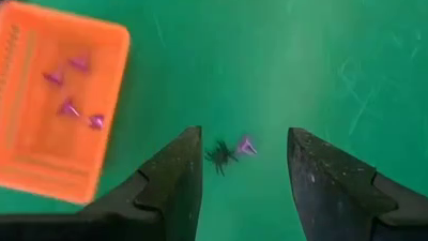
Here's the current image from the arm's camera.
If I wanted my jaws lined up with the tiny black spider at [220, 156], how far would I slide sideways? Left: 0.2 inches
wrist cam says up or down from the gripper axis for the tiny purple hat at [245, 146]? Down
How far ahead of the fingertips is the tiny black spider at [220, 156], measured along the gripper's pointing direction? 8.0 inches
